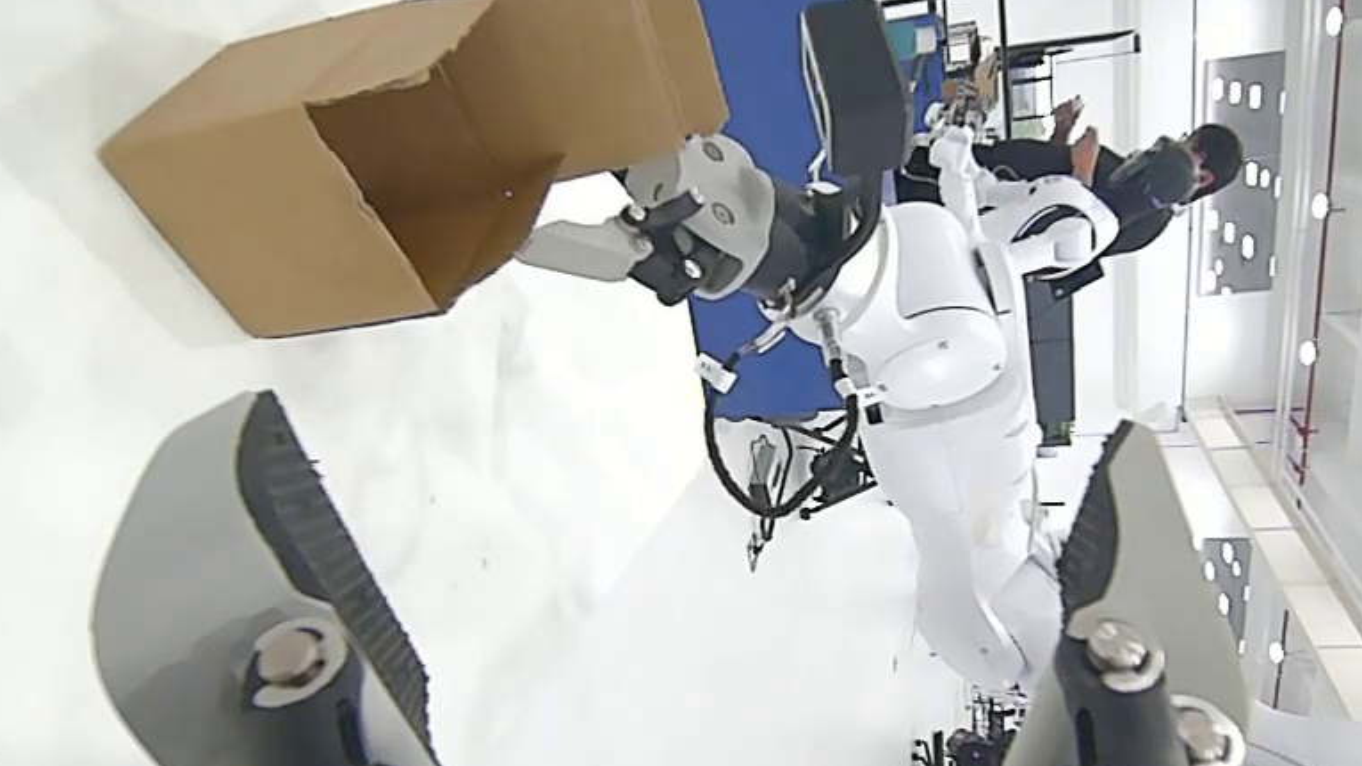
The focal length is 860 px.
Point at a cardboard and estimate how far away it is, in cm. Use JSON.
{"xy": [257, 150], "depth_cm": 25.7}
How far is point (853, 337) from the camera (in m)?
0.437
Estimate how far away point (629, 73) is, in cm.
33.2
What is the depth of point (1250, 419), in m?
7.407
